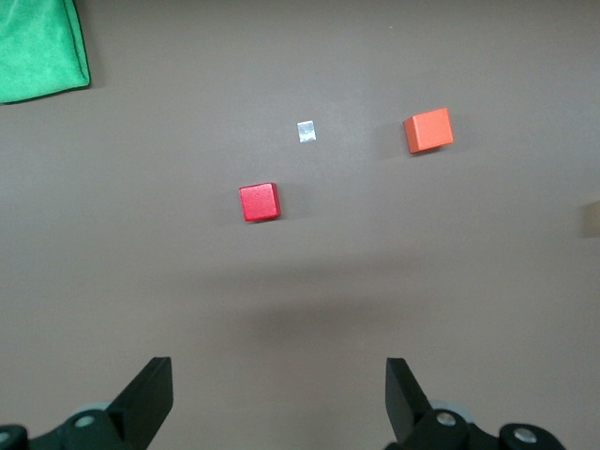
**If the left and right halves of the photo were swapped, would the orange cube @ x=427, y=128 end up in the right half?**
no

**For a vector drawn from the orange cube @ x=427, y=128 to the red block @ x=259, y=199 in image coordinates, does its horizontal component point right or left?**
left

